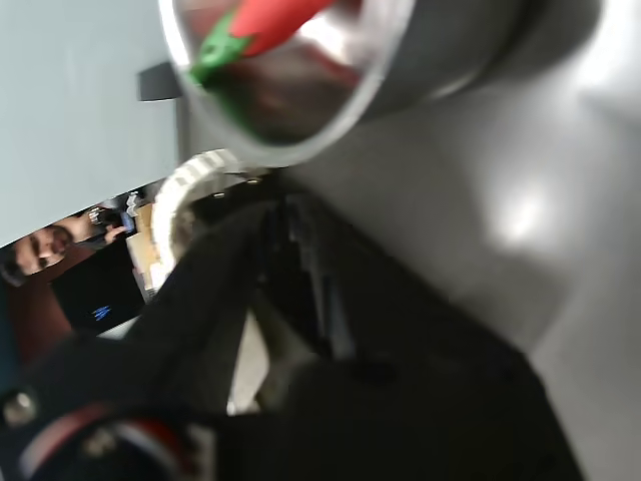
Find a chilli. Give the pixel, then the depth in mm.
271,20, 213 millimeters
closer one? the surface at 137,76 / the surface at 575,140
The surface at 575,140 is the nearer one.
Please verify whether the lens is less than 300 millimeters from the surface at 578,137. True or false?
True.
